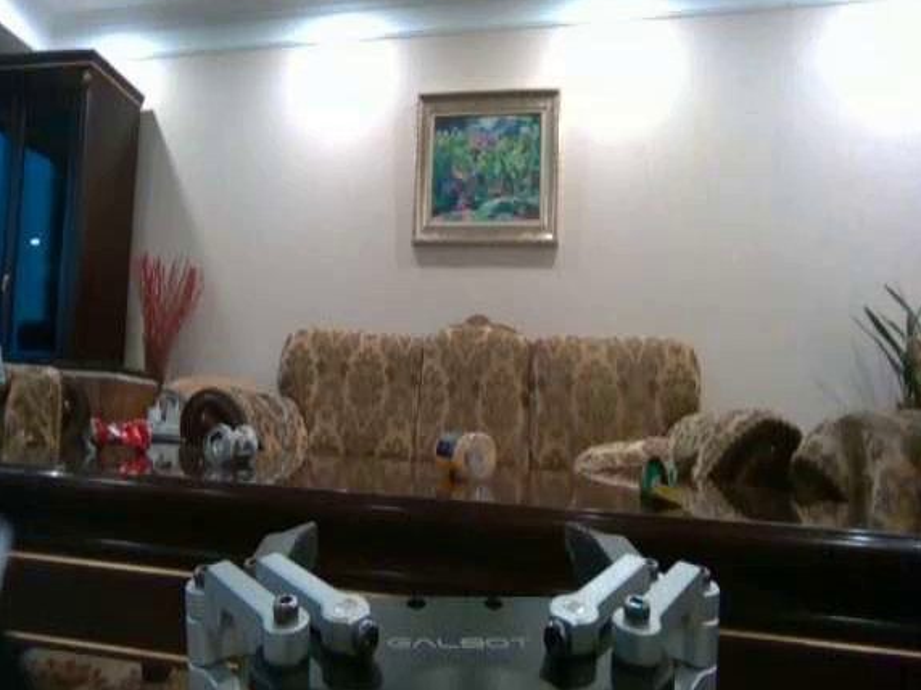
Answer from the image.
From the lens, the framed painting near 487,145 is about 2.82 m away.
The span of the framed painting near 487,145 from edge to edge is 0.75 m.
